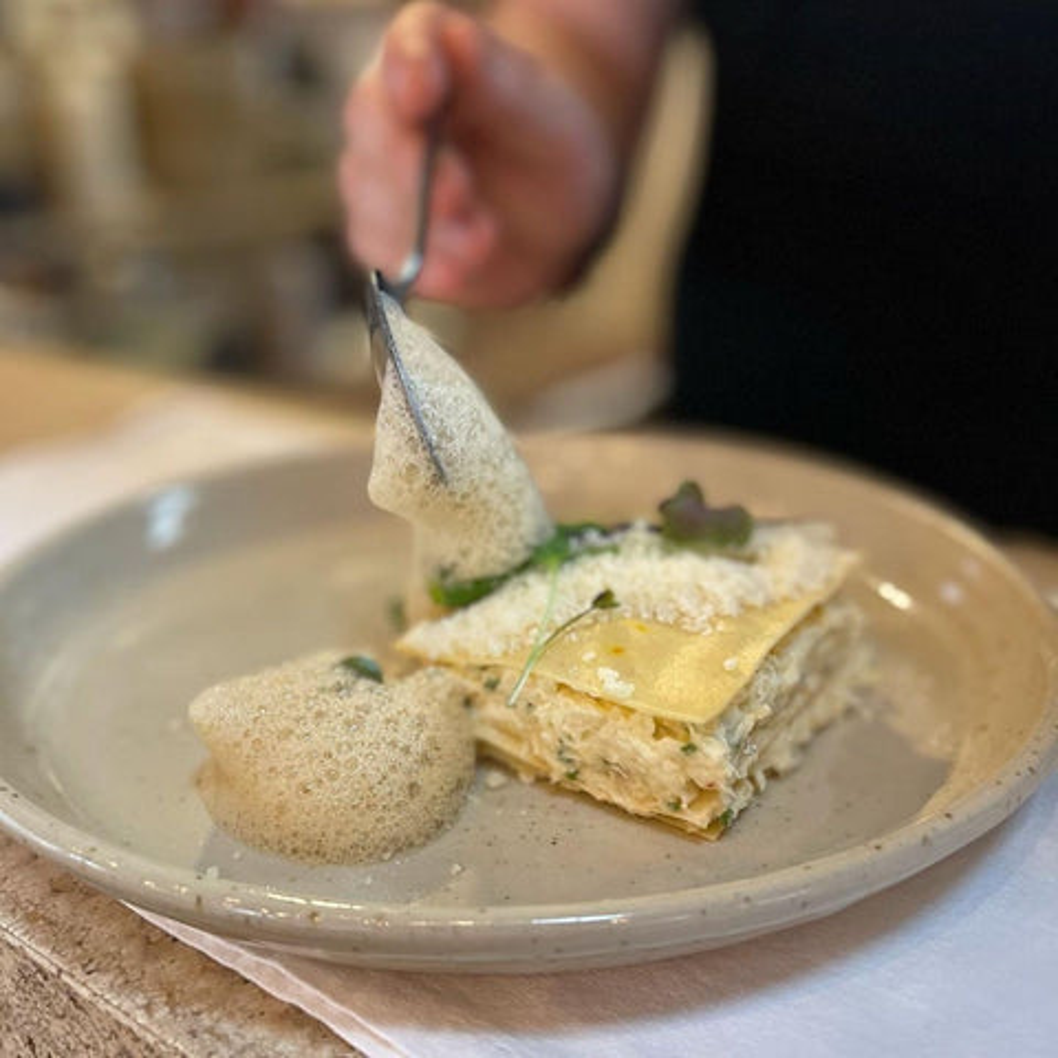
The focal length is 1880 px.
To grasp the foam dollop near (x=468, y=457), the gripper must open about 39 millimeters.
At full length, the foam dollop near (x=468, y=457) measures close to 78 millimeters.
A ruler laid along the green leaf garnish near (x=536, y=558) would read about 50 millimeters.
